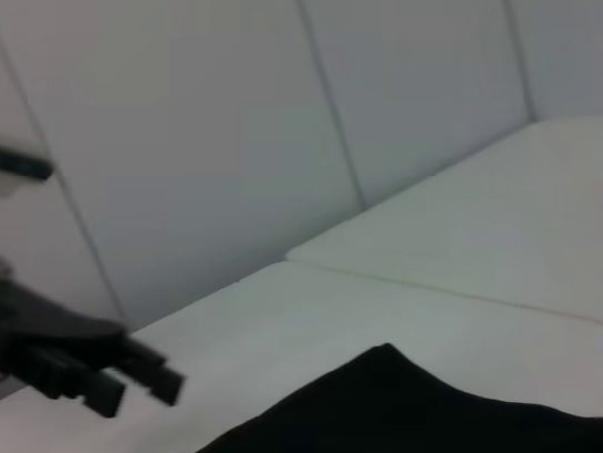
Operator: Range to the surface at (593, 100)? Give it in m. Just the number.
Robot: 1.097
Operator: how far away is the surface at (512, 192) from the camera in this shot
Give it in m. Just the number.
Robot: 0.869
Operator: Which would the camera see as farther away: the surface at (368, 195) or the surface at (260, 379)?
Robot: surface at (368, 195)
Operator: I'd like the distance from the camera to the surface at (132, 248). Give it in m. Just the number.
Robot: 0.846
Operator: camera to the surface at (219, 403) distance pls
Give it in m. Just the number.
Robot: 0.564
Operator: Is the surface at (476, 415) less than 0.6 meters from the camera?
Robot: Yes.
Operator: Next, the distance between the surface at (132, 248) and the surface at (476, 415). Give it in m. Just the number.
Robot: 0.554
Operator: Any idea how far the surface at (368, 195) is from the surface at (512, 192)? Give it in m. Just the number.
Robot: 0.238
